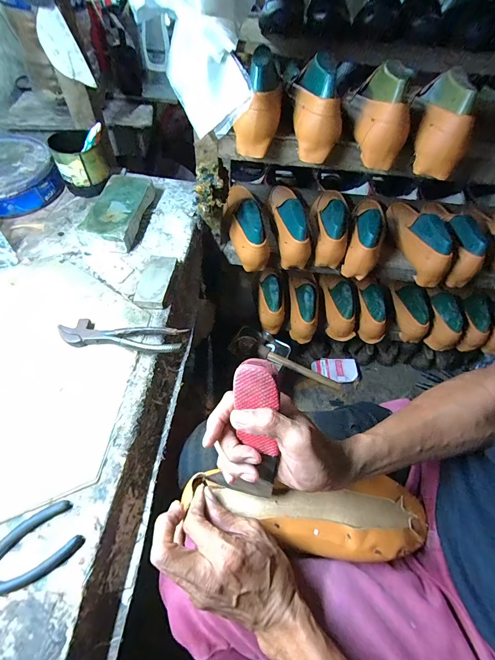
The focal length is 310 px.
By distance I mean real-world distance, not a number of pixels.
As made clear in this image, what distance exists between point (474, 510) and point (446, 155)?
1.550ft

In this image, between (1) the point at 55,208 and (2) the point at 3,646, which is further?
(1) the point at 55,208

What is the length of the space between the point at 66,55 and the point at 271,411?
72.7cm

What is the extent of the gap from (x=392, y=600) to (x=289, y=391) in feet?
2.30

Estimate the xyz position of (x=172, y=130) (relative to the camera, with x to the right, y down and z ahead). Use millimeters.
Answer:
(-270, -722, 1125)

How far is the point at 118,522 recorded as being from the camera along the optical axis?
0.38 metres

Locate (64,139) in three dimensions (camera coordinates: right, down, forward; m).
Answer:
(-0.365, -0.381, 0.622)

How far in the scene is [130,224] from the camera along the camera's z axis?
578 millimetres

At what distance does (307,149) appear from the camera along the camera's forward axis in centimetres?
50.5

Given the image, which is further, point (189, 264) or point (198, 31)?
point (189, 264)

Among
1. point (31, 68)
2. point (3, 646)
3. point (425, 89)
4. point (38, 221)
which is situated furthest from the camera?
point (31, 68)

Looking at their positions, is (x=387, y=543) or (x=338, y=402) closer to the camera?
(x=387, y=543)

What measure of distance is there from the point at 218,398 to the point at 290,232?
1.963 ft

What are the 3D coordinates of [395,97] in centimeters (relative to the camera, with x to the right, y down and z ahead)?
(22.3, -34.9, 46.3)

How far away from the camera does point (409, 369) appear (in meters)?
1.08

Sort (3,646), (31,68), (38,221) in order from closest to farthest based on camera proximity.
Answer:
1. (3,646)
2. (38,221)
3. (31,68)

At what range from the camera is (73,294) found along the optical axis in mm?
527

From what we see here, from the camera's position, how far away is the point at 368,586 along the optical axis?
356 mm

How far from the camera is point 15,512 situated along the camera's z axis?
1.165 ft

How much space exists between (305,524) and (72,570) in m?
0.25

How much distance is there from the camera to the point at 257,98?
1.484 feet

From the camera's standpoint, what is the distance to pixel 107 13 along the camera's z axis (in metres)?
0.90

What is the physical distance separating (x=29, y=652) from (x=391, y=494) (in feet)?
1.33
